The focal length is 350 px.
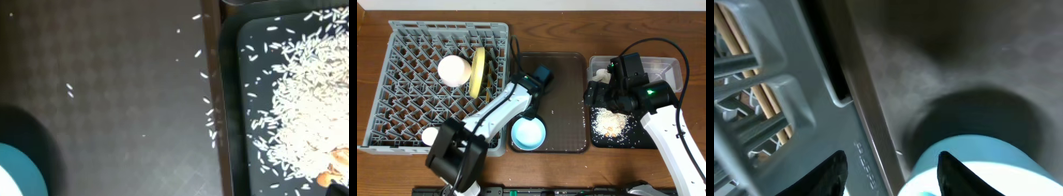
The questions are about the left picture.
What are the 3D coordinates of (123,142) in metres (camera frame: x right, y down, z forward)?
(-0.043, 0.038, 0.293)

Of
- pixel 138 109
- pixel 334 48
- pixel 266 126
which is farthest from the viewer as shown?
pixel 138 109

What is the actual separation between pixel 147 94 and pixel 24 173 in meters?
0.126

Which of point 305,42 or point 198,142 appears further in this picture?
point 198,142

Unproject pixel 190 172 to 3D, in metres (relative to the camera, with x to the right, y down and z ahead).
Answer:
(0.012, 0.060, 0.284)

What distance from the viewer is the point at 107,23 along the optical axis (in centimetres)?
27.5

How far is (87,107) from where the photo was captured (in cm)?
29.4

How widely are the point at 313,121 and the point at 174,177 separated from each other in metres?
0.115

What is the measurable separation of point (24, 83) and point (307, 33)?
0.773ft

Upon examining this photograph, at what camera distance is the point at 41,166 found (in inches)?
12.46

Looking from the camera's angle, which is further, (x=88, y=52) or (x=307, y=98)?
(x=88, y=52)

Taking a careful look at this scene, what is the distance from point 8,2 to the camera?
291 millimetres

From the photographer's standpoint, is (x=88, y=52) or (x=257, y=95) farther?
(x=88, y=52)

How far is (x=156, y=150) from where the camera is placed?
0.942ft

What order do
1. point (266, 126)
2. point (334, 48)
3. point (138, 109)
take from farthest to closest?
point (138, 109) → point (266, 126) → point (334, 48)

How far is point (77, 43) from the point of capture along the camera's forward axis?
28.4 cm

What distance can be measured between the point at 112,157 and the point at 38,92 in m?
0.088

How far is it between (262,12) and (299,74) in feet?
0.167

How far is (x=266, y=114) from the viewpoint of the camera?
262 mm

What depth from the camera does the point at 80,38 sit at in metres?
0.283

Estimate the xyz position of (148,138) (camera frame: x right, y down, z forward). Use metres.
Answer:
(-0.022, 0.033, 0.287)

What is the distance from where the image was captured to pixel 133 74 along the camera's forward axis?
279 mm

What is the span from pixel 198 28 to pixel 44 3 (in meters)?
0.133
